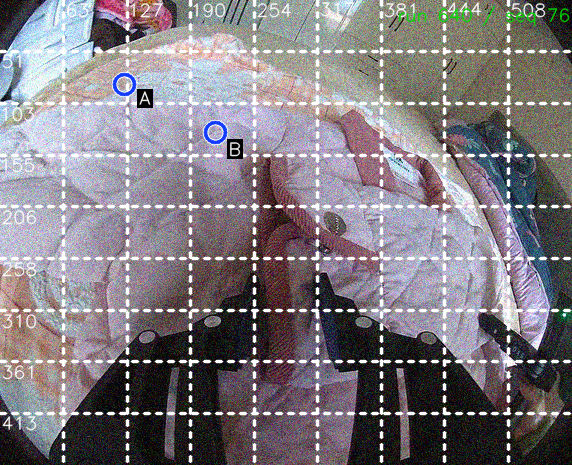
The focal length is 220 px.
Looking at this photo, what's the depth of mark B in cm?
16.9cm or so.
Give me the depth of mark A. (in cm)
Maybe 19.8cm.
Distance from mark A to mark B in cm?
Looks like 21.1cm.
